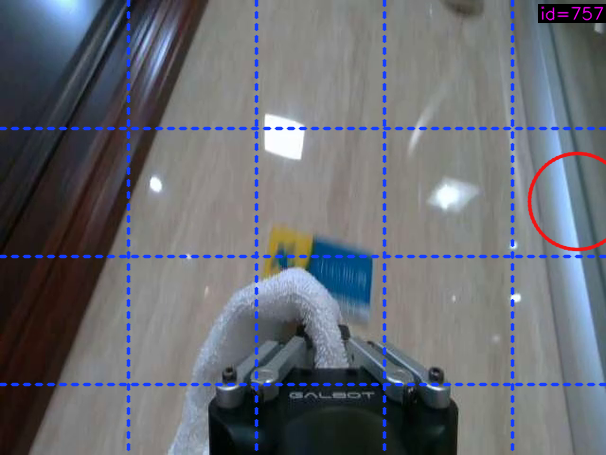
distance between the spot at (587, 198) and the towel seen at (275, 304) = 42.5 cm
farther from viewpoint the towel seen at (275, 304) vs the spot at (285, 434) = The towel seen at (275, 304)
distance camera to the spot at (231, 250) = 33.0 cm
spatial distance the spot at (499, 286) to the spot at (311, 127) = 26.7 cm
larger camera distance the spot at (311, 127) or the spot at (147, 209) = The spot at (311, 127)
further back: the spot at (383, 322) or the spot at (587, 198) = The spot at (587, 198)
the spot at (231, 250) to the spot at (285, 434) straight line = 23.9 cm
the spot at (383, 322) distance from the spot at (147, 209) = 27.0 cm
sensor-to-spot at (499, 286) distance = 35.9 cm
